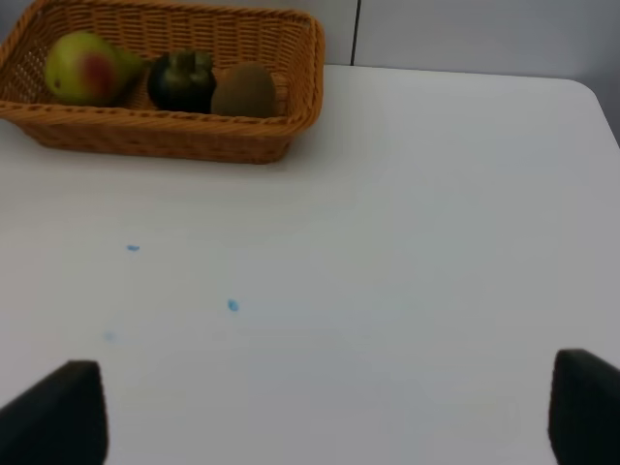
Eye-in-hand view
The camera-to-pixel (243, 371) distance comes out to 43.2 centimeters.
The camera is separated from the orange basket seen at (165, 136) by 54.3 centimeters.
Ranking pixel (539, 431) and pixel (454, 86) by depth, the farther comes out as pixel (454, 86).
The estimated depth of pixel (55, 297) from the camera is 47.0 centimeters.
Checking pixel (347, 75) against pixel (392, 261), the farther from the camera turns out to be pixel (347, 75).
